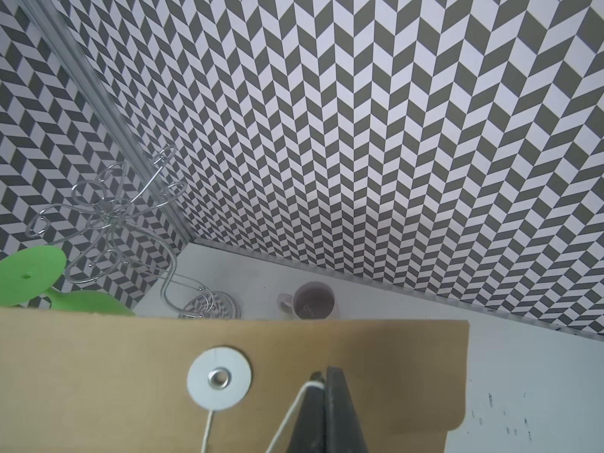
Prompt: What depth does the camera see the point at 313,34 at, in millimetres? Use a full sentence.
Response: The point at 313,34 sits 337 mm from the camera.

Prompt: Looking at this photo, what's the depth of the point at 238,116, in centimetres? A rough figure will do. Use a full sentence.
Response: The distance between the lens and the point at 238,116 is 46 cm.

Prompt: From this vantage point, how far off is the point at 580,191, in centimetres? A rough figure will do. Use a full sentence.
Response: Looking through the camera, the point at 580,191 is about 33 cm away.

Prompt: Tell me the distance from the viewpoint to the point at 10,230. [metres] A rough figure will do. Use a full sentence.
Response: From the lens, the point at 10,230 is about 0.47 m away.

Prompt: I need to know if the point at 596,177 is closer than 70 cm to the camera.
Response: yep

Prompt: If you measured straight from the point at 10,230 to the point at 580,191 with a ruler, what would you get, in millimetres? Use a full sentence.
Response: In the real scene, the point at 10,230 and the point at 580,191 are separated by 908 mm, point to point.

